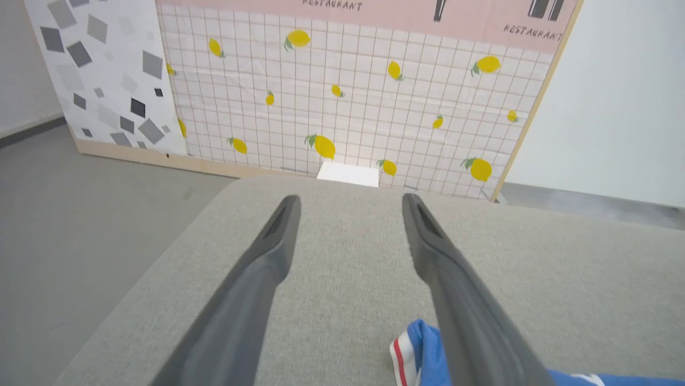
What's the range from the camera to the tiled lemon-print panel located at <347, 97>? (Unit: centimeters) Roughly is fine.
89 cm.
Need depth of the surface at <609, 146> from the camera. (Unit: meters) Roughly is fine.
1.03 m.
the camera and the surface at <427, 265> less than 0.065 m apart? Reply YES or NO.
NO.
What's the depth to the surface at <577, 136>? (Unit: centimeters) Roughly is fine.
103 cm.
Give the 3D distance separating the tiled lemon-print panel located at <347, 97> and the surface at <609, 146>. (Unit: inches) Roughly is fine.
44 in.
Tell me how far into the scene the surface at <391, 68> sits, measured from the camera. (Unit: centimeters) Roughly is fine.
83 cm.
